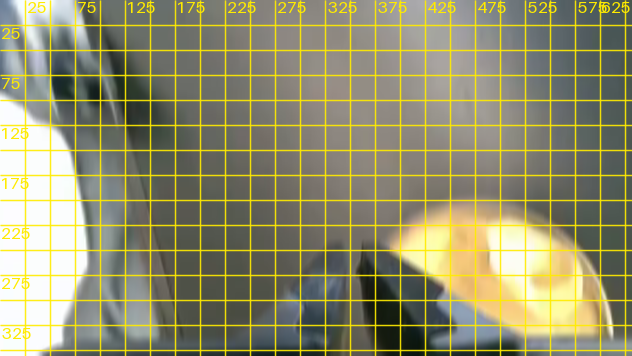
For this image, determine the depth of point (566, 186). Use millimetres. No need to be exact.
161
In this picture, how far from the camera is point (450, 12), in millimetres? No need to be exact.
187
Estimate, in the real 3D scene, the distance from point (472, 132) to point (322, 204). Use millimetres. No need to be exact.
84
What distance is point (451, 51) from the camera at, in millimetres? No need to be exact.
185
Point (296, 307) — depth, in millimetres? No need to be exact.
68
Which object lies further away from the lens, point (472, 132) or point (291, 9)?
point (291, 9)
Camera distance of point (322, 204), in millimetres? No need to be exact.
213
